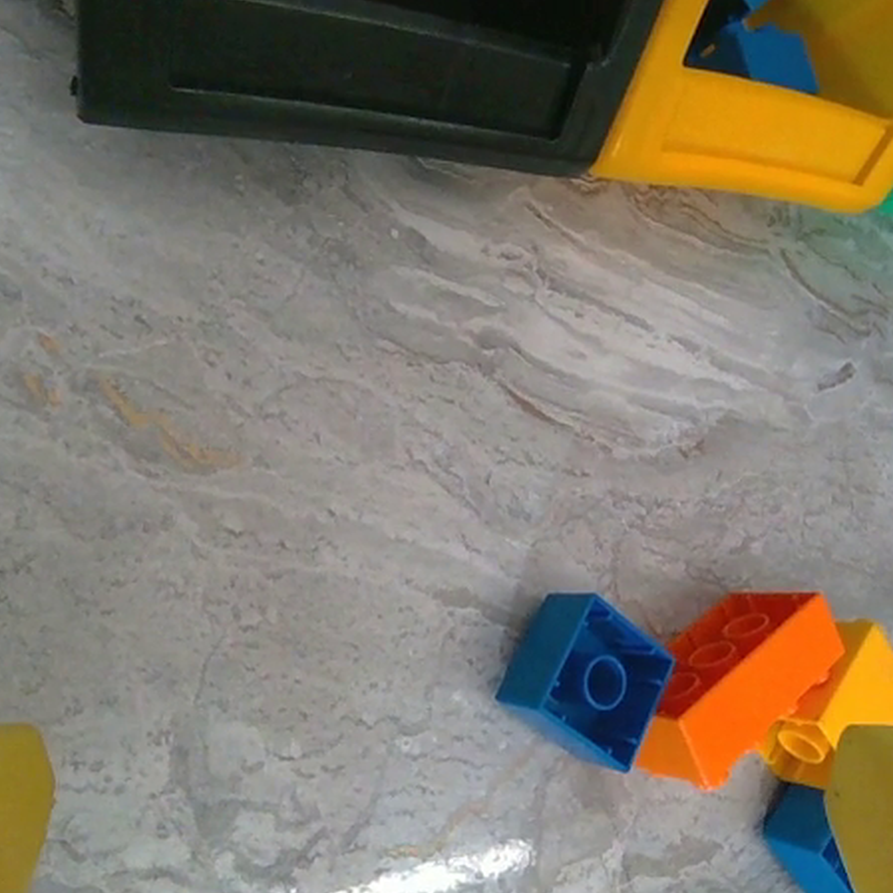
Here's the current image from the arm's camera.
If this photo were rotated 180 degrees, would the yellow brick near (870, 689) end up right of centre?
No.
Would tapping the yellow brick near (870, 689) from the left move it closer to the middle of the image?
No.
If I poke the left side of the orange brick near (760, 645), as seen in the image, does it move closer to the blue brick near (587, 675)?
No.
